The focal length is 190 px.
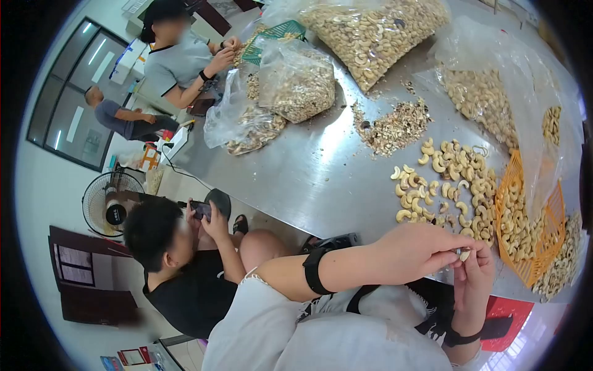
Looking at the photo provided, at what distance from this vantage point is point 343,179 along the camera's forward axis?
357 millimetres

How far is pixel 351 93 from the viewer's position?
40.1 cm

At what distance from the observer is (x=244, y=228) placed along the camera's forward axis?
125.8 cm

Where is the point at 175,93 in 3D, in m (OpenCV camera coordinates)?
(-0.583, -0.419, 0.631)

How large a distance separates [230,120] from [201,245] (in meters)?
0.734

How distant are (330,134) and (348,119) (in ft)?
0.174

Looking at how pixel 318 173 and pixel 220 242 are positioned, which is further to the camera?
pixel 220 242

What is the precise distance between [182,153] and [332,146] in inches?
26.14

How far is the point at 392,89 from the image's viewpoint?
0.361 m

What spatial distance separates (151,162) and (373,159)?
2.927 m

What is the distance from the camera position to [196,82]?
2.219 feet

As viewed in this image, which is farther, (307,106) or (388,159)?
(307,106)

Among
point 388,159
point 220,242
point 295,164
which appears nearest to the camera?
point 388,159

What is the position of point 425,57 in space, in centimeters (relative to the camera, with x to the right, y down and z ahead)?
(35.2, -38.0, 37.8)

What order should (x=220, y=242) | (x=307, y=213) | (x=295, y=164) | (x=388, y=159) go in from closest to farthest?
(x=388, y=159) → (x=307, y=213) → (x=295, y=164) → (x=220, y=242)

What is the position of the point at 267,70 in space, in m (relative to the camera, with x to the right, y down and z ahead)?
(-0.097, -0.293, 0.408)

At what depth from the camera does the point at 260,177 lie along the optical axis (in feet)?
1.435

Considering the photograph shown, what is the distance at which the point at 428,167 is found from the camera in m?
0.299

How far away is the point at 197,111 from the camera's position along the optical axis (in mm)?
758

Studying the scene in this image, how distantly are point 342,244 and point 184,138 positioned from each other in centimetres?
69.7

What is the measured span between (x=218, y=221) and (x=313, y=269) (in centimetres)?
49.2

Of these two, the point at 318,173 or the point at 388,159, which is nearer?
the point at 388,159

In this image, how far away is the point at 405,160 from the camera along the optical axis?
1.037 feet
